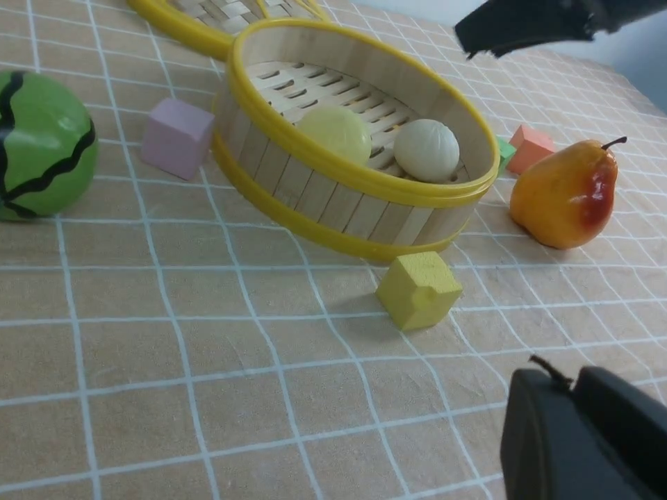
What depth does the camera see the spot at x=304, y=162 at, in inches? Around 15.7 inches.
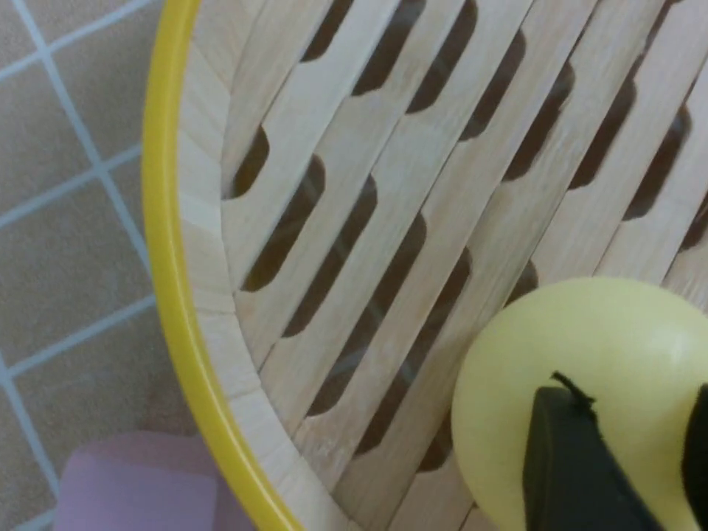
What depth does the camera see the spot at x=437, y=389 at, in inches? Around 5.7 inches.
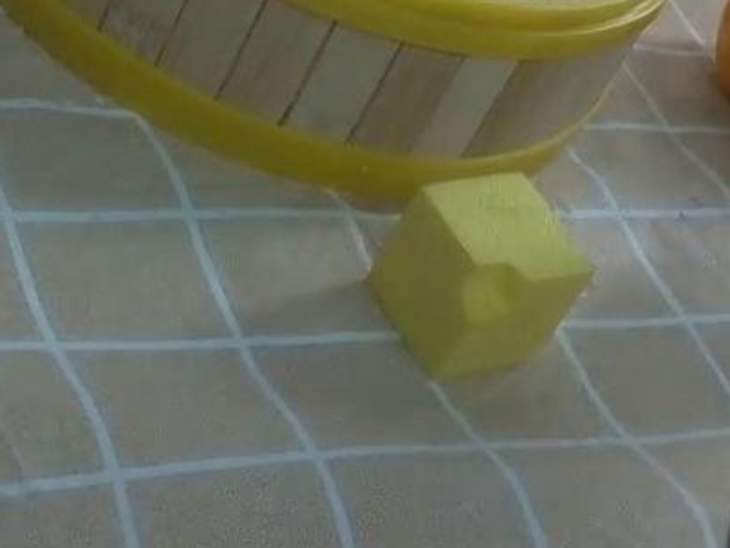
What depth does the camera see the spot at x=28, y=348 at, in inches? Around 13.9 inches.
